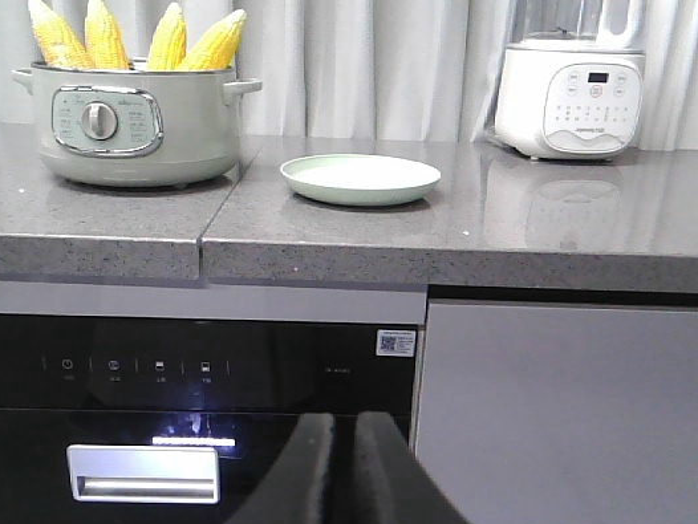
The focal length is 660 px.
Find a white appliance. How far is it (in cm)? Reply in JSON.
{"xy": [569, 93], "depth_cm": 102.3}
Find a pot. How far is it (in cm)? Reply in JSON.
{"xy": [133, 129], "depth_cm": 72.2}
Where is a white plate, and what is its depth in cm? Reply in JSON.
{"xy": [378, 173], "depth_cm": 91.8}
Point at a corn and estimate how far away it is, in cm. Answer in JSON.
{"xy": [212, 52], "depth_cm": 80.1}
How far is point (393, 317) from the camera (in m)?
0.696
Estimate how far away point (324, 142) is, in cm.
118.7
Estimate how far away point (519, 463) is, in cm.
77.2
